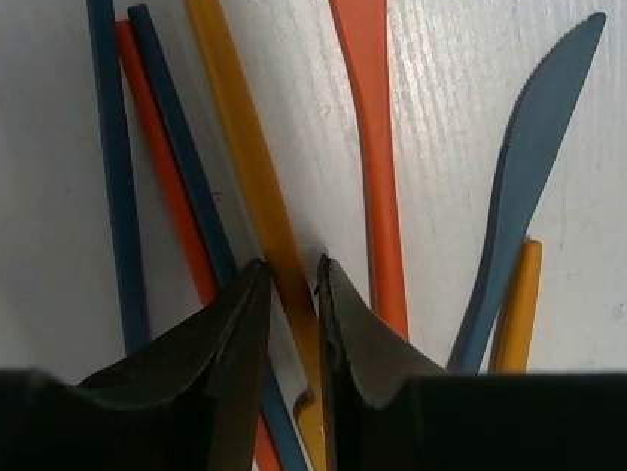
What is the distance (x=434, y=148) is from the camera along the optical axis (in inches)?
5.61

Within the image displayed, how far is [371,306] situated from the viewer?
159 mm

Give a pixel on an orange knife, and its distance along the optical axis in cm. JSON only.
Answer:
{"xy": [361, 48], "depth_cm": 12.9}

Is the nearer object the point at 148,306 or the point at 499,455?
the point at 499,455

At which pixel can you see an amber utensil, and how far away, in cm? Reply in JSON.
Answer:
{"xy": [231, 93], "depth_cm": 12.8}

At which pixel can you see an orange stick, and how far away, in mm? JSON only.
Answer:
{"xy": [157, 145], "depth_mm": 132}

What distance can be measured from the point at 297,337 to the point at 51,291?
2.48 inches

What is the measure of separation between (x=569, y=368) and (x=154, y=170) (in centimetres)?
13.3

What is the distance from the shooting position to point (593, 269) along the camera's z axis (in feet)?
0.53

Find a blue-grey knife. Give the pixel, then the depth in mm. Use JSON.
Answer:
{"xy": [529, 158], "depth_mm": 146}

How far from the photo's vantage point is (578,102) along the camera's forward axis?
142mm

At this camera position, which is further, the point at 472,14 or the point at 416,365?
the point at 472,14

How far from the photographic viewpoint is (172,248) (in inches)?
5.68

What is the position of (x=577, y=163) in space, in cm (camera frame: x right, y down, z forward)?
(6.8, -1.9, 14.9)

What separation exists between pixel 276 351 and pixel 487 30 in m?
0.10

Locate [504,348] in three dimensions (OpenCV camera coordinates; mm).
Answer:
(54, 32, 167)

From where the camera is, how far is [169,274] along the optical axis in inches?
5.79

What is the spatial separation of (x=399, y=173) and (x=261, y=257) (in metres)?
0.04

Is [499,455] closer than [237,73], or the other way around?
[499,455]

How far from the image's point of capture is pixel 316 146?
13.9 centimetres

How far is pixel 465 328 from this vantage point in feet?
0.54
